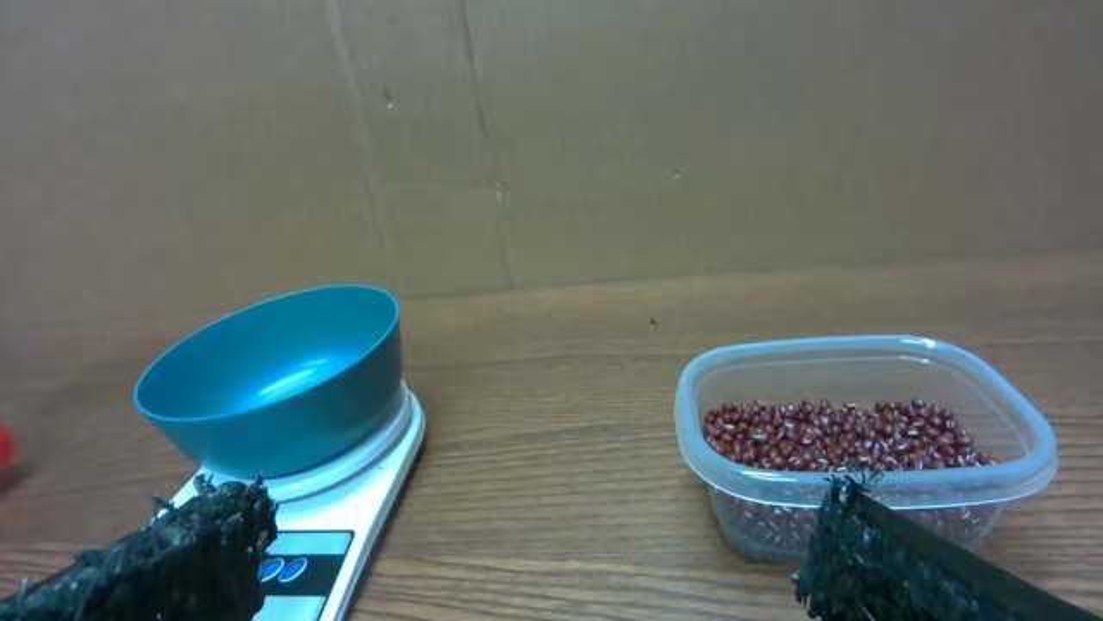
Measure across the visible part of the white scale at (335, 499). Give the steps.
Real size: about 7.3 cm
Opposite edges: (276, 478), (383, 526)
Size in the image = sqrt((383 - 276)^2 + (526 - 478)^2) = 117 px
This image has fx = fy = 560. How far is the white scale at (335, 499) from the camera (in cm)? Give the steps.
Distance = focal length * real size / size in the image = 560 * 7.3 / 117 = 34.9 cm
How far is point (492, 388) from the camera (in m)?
0.468
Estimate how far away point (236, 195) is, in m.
0.656
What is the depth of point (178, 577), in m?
0.071
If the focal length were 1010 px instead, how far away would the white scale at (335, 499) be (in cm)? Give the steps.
Distance = focal length * real size / size in the image = 1010 * 7.3 / 117 = 63.0 cm
